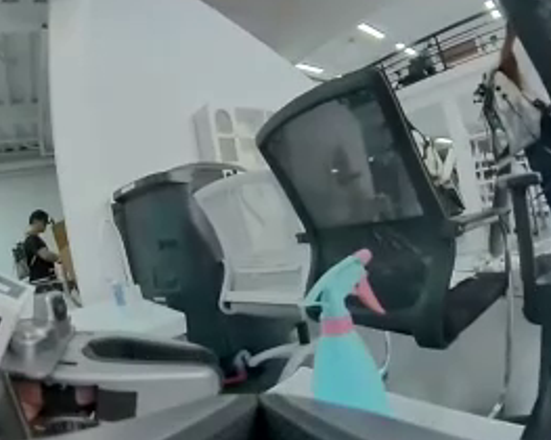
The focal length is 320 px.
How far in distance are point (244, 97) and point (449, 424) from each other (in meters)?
3.351

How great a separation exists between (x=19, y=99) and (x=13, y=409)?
402.3 cm

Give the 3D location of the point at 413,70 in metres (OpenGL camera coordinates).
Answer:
(2.444, 2.662, -5.146)

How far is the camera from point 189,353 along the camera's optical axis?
0.204 meters

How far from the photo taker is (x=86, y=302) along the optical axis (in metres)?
1.463

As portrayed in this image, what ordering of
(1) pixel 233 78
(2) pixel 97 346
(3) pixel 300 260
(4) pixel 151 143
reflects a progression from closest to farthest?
1. (2) pixel 97 346
2. (3) pixel 300 260
3. (4) pixel 151 143
4. (1) pixel 233 78

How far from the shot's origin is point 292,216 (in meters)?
1.075

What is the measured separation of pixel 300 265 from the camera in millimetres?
1079

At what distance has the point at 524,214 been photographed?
2.000 ft

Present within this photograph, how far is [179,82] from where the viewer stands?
108.84 inches

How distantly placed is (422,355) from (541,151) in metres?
0.966

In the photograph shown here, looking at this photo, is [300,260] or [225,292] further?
[225,292]

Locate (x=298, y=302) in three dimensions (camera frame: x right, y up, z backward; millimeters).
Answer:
(78, -274, -1026)

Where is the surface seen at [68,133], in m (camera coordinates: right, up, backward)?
(-1.089, 0.474, -1.466)

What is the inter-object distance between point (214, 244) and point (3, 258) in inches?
143.09

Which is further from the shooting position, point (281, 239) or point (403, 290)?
point (281, 239)

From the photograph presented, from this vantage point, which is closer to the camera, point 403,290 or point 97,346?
point 97,346

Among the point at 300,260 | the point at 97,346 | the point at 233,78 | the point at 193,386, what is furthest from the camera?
the point at 233,78

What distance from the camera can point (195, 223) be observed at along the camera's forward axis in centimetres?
137.2

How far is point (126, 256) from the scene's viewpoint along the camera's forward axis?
1.571 meters

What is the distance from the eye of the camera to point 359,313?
77.1 centimetres

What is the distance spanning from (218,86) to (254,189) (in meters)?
2.353
